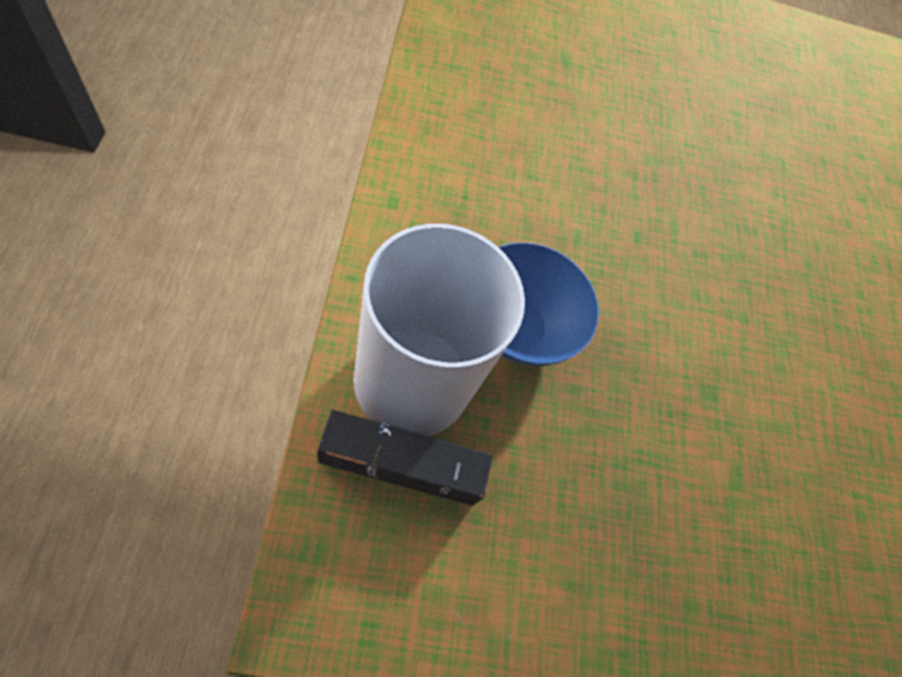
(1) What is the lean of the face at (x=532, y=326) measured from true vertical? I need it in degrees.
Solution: 90 degrees.
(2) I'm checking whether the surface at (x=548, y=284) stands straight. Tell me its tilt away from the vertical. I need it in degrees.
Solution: 39 degrees.
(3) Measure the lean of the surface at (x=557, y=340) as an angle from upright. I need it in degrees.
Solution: 45 degrees.
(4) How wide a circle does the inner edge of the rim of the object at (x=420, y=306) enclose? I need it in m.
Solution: 0.09 m.
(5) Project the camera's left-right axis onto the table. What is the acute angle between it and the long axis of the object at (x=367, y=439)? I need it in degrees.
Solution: 13 degrees.
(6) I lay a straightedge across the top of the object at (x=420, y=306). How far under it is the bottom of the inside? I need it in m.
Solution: 0.15 m.
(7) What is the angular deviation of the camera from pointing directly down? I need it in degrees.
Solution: 27 degrees.
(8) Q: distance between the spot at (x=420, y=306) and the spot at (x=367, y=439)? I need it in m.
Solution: 0.11 m.
